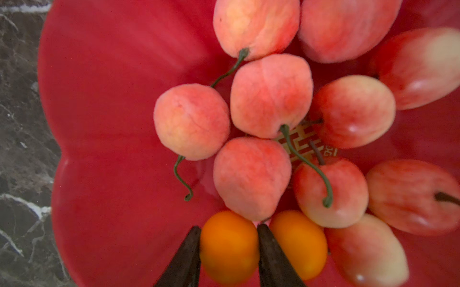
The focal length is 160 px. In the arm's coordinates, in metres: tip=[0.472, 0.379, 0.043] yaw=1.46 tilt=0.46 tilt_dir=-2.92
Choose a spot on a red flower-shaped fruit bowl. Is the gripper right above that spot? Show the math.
Red flower-shaped fruit bowl: pixel (111, 111)
Where the gripper would land: (230, 234)
Error right in the picture ≈ -0.064 m
Error up in the picture ≈ 0.066 m
Picture right, in the arm's axes = (cos(yaw), sin(yaw)) = (cos(1.46), sin(1.46)) = (0.111, 0.994)
Picture up, in the arm's axes = (-sin(yaw), cos(yaw)) = (-0.994, 0.111)
Move = error right × picture right + error up × picture up = -0.064 × (0.111, 0.994) + 0.066 × (-0.994, 0.111) = (-0.073, -0.056) m
New position = tip + move = (0.472, 0.379) + (-0.073, -0.056) = (0.399, 0.323) m
Distance to move = √((-0.073)² + (-0.056)²) = 0.092 m
Lined up (within 0.02 m)? 0.092 ≥ 0.02, so no
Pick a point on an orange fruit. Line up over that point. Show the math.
Orange fruit: pixel (229, 248)
Where the gripper would land: (230, 234)
Error right in the picture ≈ 0.002 m
Error up in the picture ≈ 0.005 m, ignoring height (the point only appears below the landing spot because of the viewpoint)
Picture right, in the arm's axes = (cos(yaw), sin(yaw)) = (cos(1.46), sin(1.46)) = (0.111, 0.994)
Picture up, in the arm's axes = (-sin(yaw), cos(yaw)) = (-0.994, 0.111)
Move = error right × picture right + error up × picture up = 0.002 × (0.111, 0.994) + 0.005 × (-0.994, 0.111) = (-0.005, 0.003) m
New position = tip + move = (0.472, 0.379) + (-0.005, 0.003) = (0.467, 0.382) m
Distance to move = √((-0.005)² + 0.003²) = 0.006 m
Lined up before the move (within 0.02 m)? 0.006 < 0.02, so yes
